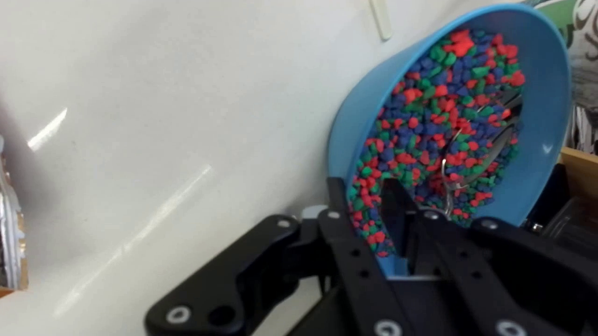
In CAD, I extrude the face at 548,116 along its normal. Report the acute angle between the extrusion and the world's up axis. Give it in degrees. Approx. 68 degrees
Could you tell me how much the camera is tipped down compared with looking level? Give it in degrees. Approx. 54 degrees
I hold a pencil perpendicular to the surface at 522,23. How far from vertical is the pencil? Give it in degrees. Approx. 72 degrees
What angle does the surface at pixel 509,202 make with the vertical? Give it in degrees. Approx. 23 degrees
